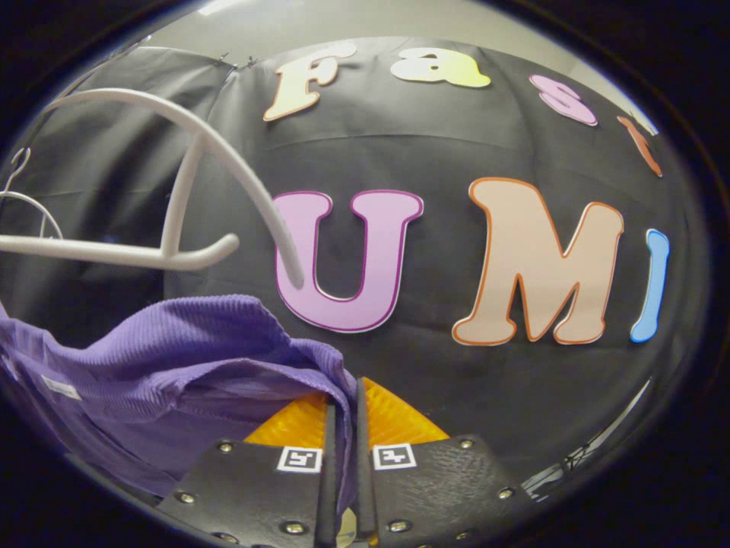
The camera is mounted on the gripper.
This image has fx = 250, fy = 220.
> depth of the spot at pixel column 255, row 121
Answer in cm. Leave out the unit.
47.8
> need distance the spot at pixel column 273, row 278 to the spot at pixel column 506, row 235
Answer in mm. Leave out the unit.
427
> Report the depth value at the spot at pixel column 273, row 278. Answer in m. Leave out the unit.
0.457
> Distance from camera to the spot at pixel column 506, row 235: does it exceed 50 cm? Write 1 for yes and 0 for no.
0
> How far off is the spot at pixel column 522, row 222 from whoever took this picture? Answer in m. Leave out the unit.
0.310
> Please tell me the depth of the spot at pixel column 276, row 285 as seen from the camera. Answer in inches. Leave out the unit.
17.9
